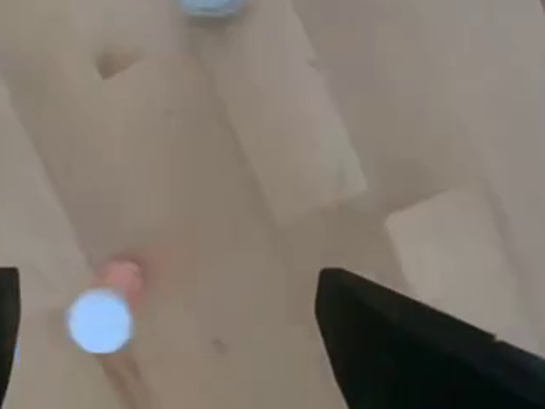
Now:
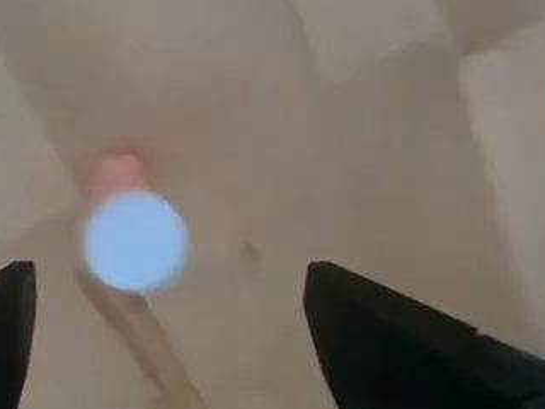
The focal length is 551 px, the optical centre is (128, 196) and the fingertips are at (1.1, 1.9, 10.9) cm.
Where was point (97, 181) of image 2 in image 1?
[108, 278]
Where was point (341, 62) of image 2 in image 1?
[288, 210]
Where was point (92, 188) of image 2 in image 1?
[104, 282]
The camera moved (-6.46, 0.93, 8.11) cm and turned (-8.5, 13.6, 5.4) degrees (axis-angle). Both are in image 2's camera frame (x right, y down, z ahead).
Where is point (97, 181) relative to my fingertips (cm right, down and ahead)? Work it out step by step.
Same point in image 1: (108, 278)
Lens distortion: small
Corrected for the turn = (108, 278) rotated by (8.5, -13.6, -5.4) degrees = (-21, 205)
Parallax in x = -21 - 97 = -118 px
Pixels from centre = -21 - 128 = -149 px
Depth = (focal length × move right - pixels from centre × move ahead) / parallax = (551 × (-6.46) - (-149) × 8.11) / (-118) = (-3559.46 - (-1208.39)) / (-118) = -2351.07 / (-118) = 19.9 cm
Right of the camera = (x - centre x) × depth / focal length = (97 - 128) × 19.9 / 551 = -1.1 cm
Down from the camera = (y - centre y) × depth / focal length = (181 - 196) × 19.9 / 551 = -0.5 cm
From the fingertips = (right, down, depth) - fingertips = (-1.1, -0.5, 19.9) - (1.1, 1.9, 10.9) = (-2.2, -2.4, 9.0) cm
If I closed now, would that point be between the fingertips? no
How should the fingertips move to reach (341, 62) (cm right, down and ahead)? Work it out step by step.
Same point in image 1: (288, 210)
Lens distortion: small
Corrected for the turn = (288, 210) rotated by (8.5, -13.6, -5.4) degrees = (150, 120)
Parallax in x = 150 - 341 = -191 px
Pixels from centre = 150 - 128 = 22 px
Depth = (focal length × move right - pixels from centre × move ahead) / parallax = (551 × (-6.46) - 22 × 8.11) / (-191) = (-3559.46 - 178.42) / (-191) = -3737.88 / (-191) = 19.6 cm
Right of the camera = (x - centre x) × depth / focal length = (341 - 128) × 19.6 / 551 = 7.6 cm
Down from the camera = (y - centre y) × depth / focal length = (62 - 196) × 19.6 / 551 = -4.8 cm
From the fingertips = (right, down, depth) - fingertips = (7.6, -4.8, 19.6) - (1.1, 1.9, 10.9) = (6.5, -6.7, 8.7) cm
If I closed now, would that point be between the fingertips? no
